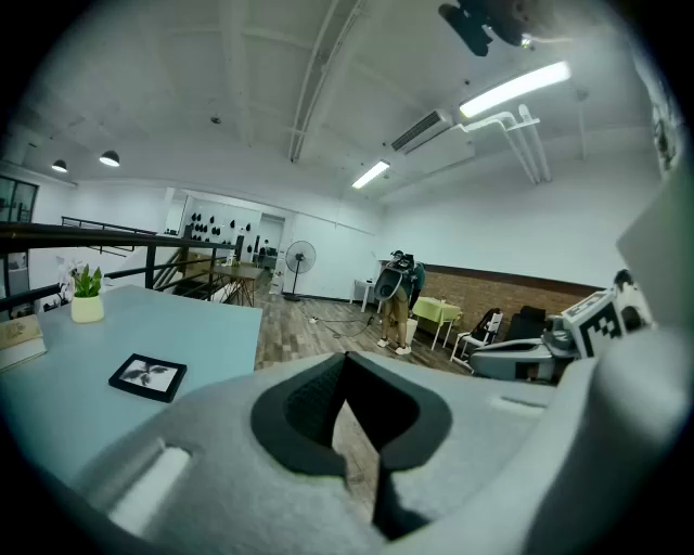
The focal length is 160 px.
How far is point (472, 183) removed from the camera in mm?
2402

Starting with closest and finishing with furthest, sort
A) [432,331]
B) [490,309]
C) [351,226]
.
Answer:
[490,309] < [432,331] < [351,226]

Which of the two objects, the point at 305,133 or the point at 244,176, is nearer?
the point at 305,133

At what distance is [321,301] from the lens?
4.130 m

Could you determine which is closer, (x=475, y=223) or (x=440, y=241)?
(x=475, y=223)

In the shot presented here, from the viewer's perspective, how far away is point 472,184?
7.896 ft

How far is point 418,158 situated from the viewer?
2.071 meters

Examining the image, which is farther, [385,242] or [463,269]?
[385,242]

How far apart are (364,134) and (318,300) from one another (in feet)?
12.572

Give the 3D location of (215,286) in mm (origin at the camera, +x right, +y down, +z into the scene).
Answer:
(-2194, 227, 2289)

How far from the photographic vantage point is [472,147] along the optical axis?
1452 mm

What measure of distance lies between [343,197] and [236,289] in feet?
11.432

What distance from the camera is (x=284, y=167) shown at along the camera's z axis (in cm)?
348.1

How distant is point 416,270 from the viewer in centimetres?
216.0

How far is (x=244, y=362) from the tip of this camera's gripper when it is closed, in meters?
0.427

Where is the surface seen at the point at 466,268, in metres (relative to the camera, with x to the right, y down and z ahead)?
(2.105, -0.086, 2.465)

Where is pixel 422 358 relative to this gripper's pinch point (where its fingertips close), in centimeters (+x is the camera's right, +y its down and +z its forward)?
(106.1, 114.7, 190.5)

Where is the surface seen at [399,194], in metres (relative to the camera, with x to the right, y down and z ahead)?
(1.427, -2.115, 4.001)

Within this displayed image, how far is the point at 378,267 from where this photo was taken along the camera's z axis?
4.711 m

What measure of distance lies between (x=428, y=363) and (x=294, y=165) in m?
4.922

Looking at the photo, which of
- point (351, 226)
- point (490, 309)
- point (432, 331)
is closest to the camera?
point (490, 309)

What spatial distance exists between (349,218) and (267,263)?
10.282ft

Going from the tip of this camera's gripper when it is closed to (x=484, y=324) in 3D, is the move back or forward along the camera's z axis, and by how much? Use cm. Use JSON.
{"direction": "forward", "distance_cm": 176.5}

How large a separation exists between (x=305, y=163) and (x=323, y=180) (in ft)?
2.139

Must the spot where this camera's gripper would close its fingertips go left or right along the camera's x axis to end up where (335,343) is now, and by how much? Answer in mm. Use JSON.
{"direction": "left", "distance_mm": 156}

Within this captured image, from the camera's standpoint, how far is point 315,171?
149.64 inches

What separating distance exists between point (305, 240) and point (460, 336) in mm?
3826
